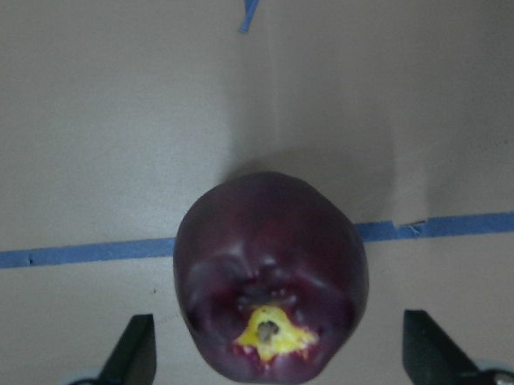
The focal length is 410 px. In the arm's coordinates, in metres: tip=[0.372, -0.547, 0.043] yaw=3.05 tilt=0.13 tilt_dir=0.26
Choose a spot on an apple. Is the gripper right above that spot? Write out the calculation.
Apple: pixel (272, 281)
Spot straight below the gripper: (276, 321)
Error right in the picture ≈ 0.001 m
Error up in the picture ≈ 0.030 m
Picture right, in the arm's axes = (cos(yaw), sin(yaw)) = (cos(3.05), sin(3.05)) = (-0.996, 0.091)
Picture up, in the arm's axes = (-sin(yaw), cos(yaw)) = (-0.091, -0.996)
Move = error right × picture right + error up × picture up = 0.001 × (-0.996, 0.091) + 0.030 × (-0.091, -0.996) = (-0.004, -0.030) m
Target = tip + move = (0.372, -0.547) + (-0.004, -0.030) = (0.368, -0.577) m
Length of the move = √((-0.004)² + (-0.030)²) = 0.030 m
Lined up (within 0.02 m)? 0.030 ≥ 0.02, so no
